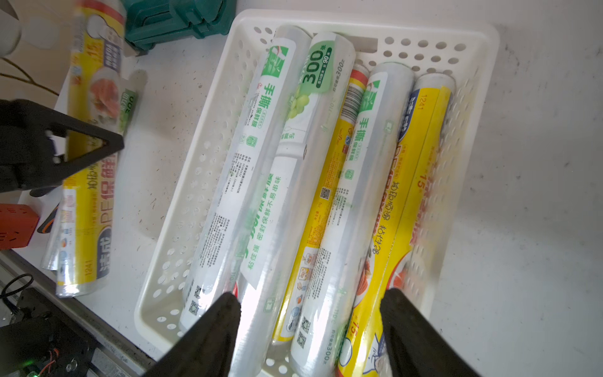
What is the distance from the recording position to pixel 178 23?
0.325m

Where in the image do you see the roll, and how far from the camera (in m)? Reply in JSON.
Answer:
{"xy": [88, 170], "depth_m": 0.207}

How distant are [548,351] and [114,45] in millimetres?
503

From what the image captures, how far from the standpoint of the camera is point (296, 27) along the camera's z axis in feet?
0.753

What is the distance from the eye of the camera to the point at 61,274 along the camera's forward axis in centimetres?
20.4

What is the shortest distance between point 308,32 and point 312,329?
11.33 inches

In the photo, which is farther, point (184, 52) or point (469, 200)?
point (184, 52)

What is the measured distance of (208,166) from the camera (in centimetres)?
25.6

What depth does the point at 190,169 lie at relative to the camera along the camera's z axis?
0.239 metres

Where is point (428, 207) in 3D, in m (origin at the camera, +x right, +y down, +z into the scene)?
(0.117, 0.019, 0.197)

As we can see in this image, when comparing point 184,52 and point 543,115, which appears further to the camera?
point 184,52

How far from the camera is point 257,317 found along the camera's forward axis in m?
0.192

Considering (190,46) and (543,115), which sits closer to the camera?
(543,115)

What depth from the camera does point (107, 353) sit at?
1.091 feet

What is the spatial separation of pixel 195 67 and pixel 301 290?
0.366m

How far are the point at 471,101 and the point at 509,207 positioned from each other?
4.67 inches

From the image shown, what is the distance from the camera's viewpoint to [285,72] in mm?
221

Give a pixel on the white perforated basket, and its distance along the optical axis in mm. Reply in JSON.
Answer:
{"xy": [183, 183], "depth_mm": 236}

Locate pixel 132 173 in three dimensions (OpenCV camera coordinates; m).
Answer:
(-0.289, -0.019, 0.356)
